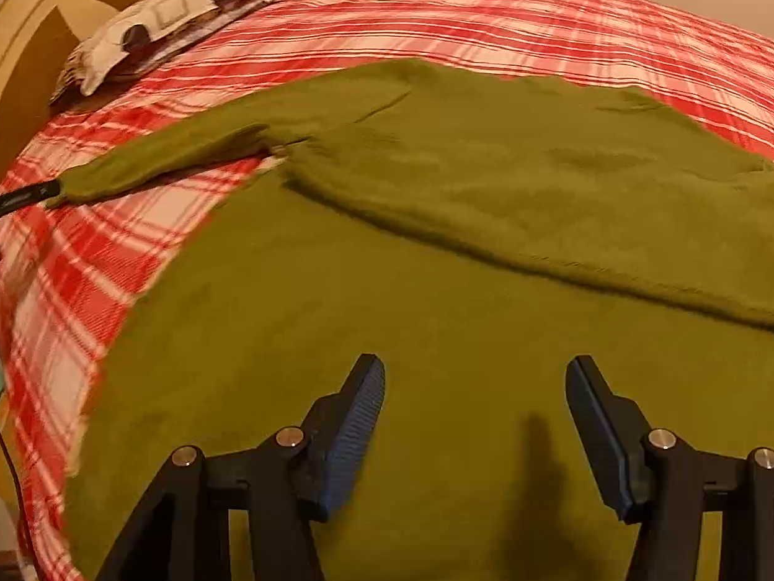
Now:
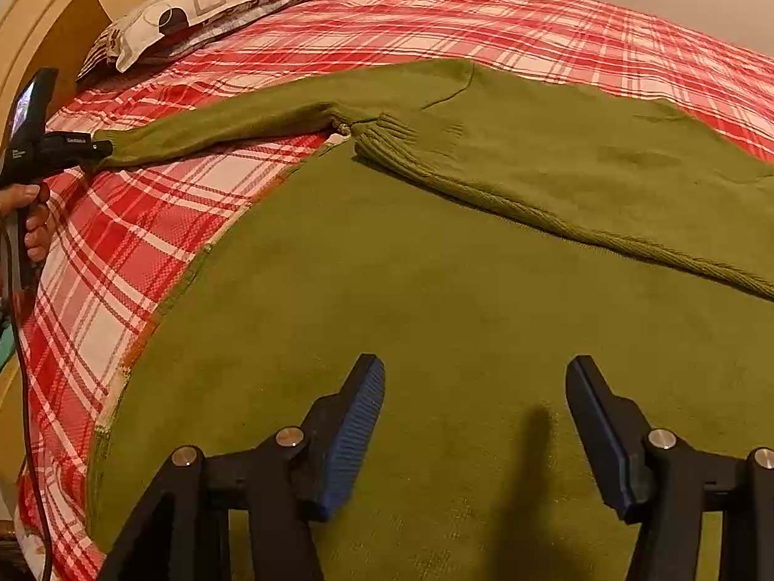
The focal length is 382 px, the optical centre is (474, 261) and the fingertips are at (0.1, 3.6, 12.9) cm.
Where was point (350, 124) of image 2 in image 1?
[285, 145]
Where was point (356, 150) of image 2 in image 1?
[286, 176]
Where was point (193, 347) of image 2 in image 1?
[139, 393]
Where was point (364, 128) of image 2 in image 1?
[294, 150]
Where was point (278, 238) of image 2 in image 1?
[210, 278]
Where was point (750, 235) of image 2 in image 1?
[729, 246]
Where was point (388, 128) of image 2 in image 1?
[316, 149]
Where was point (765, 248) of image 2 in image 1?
[746, 262]
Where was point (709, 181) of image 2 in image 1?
[683, 182]
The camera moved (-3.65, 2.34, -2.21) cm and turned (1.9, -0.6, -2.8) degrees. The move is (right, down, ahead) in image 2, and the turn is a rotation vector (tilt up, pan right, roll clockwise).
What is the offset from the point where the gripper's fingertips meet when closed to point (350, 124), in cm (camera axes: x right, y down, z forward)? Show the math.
Same point in image 1: (285, 145)
Lens distortion: too large to triangulate
Depth: about 27.4 cm
Right of the camera: about -9.7 cm
Down from the camera: about -10.7 cm
Offset = (right, down, depth) - fingertips = (-9.7, -10.7, 27.4) - (0.1, 3.6, 12.9) = (-9.8, -14.3, 14.5) cm
Would the fingertips close on that exact spot? no
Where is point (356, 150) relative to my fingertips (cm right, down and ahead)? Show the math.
Same point in image 1: (286, 176)
Lens distortion: too large to triangulate
Depth: about 25.6 cm
Right of the camera: about -8.4 cm
Down from the camera: about -7.9 cm
Offset = (right, down, depth) - fingertips = (-8.4, -7.9, 25.6) - (0.1, 3.6, 12.9) = (-8.5, -11.5, 12.7) cm
Would the fingertips close on that exact spot? no
